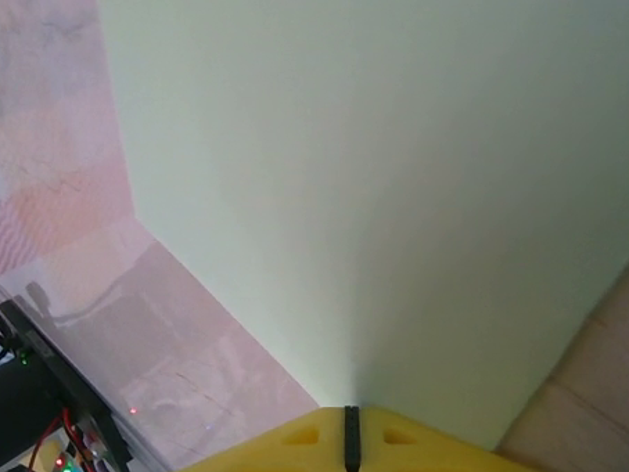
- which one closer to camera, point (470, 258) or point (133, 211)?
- point (470, 258)
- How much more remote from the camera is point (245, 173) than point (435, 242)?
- 25 millimetres
